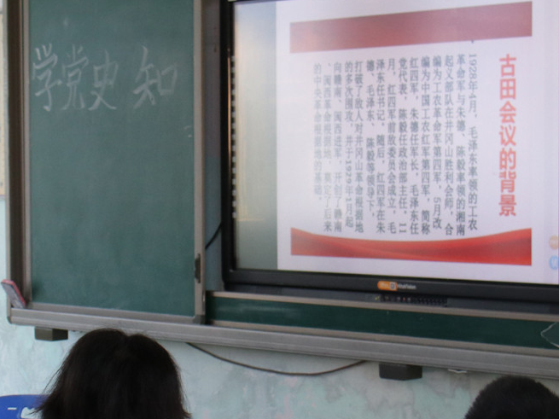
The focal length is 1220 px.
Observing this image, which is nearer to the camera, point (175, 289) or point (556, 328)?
point (556, 328)

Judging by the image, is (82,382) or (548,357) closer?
(82,382)

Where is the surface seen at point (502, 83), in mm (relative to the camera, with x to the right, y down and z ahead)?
(589, -332, 3302)

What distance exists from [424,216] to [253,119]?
674mm

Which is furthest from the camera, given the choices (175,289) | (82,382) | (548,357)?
(175,289)

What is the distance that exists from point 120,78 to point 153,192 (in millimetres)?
411

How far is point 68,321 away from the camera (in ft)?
14.0

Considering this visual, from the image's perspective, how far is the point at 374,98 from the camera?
11.6 ft

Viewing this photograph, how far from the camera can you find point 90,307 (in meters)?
4.22

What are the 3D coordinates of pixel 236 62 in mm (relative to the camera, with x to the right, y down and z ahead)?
(-136, -458, 3862)

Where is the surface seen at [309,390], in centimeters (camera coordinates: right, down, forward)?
(9, 57, 380)

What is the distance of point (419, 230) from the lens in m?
3.48

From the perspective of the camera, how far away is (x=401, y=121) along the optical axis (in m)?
3.48

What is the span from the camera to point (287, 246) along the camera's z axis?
148 inches

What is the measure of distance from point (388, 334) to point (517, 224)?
0.51m

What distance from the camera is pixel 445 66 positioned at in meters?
3.41

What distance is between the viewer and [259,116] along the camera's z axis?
3.81m

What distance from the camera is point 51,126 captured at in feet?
14.2

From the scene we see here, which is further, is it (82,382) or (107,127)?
(107,127)

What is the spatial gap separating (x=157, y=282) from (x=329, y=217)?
70 cm

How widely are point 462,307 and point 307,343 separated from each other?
52 centimetres

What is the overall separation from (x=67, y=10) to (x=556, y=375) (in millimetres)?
2150

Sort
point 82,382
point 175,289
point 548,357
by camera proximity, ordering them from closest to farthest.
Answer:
point 82,382 < point 548,357 < point 175,289
